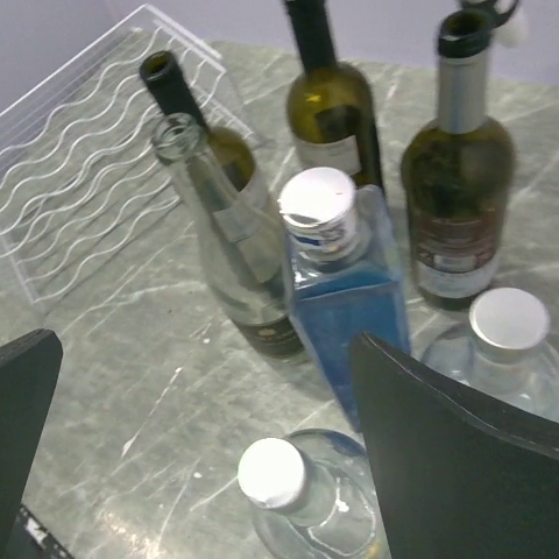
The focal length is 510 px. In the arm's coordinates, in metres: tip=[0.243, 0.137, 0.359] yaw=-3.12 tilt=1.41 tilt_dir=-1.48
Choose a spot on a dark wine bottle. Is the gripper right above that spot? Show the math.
Dark wine bottle: at (328, 99)
Spot straight below the gripper: (325, 460)
Offset right in the picture ≈ 0.037 m
Offset up in the picture ≈ 0.263 m
Picture right, in the arm's axes = (cos(yaw), sin(yaw)) = (cos(-3.12), sin(-3.12)) = (-1.000, -0.022)
Picture up, in the arm's axes = (-sin(yaw), cos(yaw)) = (0.022, -1.000)
Move = offset right * picture right + offset up * picture up = 0.037 * (-1.000, -0.022) + 0.263 * (0.022, -1.000) = (-0.031, -0.264) m
Goal = tip + move = (0.243, 0.137) + (-0.031, -0.264) = (0.212, -0.127) m
Distance to move = sqrt((-0.031)^2 + (-0.264)^2) = 0.266 m
Lined up (within 0.02 m)? 0.266 >= 0.02, so no
